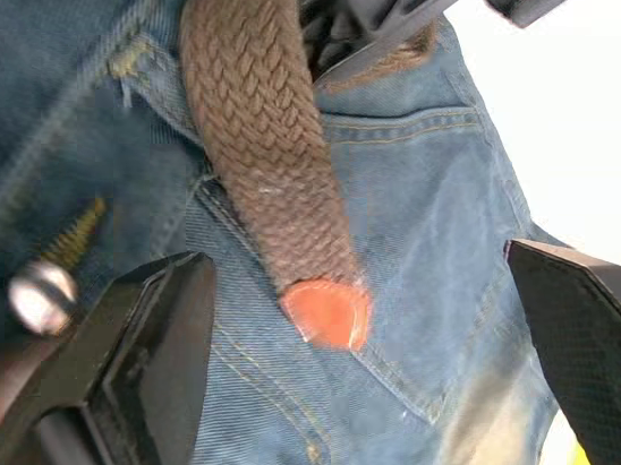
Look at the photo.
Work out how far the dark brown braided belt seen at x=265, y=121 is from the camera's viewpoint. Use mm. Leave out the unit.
112
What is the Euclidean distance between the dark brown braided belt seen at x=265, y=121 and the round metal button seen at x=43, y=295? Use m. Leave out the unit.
0.062
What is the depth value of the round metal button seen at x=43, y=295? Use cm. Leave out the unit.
9.4
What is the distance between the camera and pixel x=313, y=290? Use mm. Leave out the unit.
140
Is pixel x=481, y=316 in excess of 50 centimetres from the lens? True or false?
False.
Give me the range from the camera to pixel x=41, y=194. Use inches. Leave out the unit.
4.0
